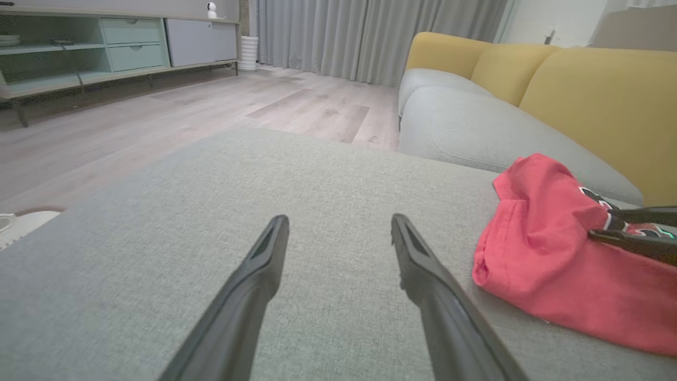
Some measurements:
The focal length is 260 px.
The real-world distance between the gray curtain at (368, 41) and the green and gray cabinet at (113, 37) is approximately 2.726 metres.
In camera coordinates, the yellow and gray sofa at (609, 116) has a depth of 0.791 metres.
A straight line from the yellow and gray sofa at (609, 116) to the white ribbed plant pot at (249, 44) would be 3.107 metres long.
